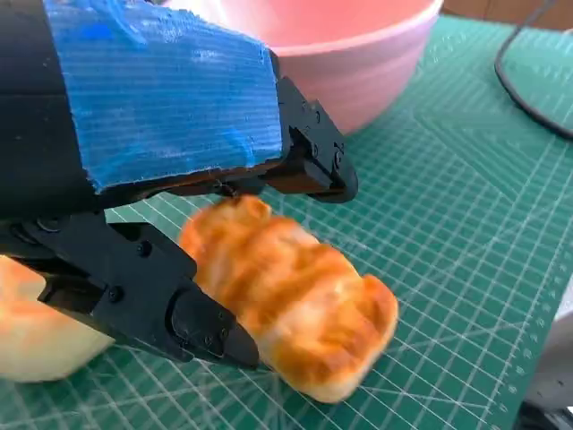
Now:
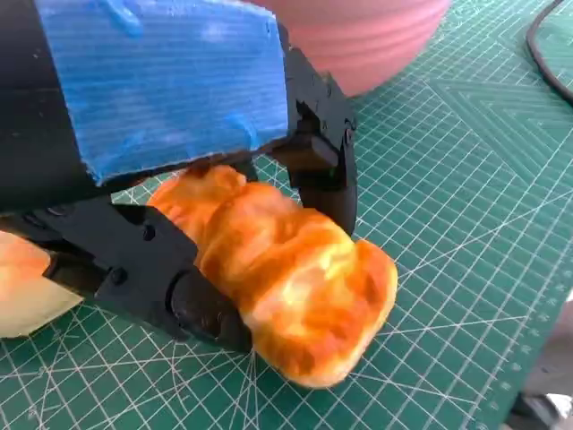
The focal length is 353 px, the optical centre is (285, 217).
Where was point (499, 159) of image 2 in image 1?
[483, 180]
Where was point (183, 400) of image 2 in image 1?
[215, 427]
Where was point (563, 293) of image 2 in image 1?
[555, 299]
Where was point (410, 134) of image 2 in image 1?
[401, 163]
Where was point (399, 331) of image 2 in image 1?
[408, 346]
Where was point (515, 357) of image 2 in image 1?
[518, 362]
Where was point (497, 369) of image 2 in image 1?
[503, 374]
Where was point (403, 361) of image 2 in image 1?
[415, 373]
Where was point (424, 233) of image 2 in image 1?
[423, 253]
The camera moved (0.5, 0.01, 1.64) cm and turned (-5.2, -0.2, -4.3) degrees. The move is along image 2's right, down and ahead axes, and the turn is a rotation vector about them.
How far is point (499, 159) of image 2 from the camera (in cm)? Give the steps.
Match in image 1: (483, 180)
Lens distortion: small
With the camera's turn undone = (483, 180) rotated by (5.2, 0.2, 4.3) degrees = (490, 162)
Parallax in x = 490 - 499 = -9 px, too small to triangulate
Depth by eye ~ 21.1 cm
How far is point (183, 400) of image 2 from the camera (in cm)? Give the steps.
Match in image 1: (215, 427)
Lens distortion: small
With the camera's turn undone = (215, 427) rotated by (5.2, 0.2, 4.3) degrees = (206, 380)
Parallax in x = 206 - 183 = 23 px
Pixels from centre = 206 - 285 = -79 px
Depth = (focal length * move right - pixels from centre * move ahead) / parallax = (353 * 0.5 - (-79) * 1.64) / 23 = (176.5 - (-129.56)) / 23 = 306.06 / 23 = 13.3 cm
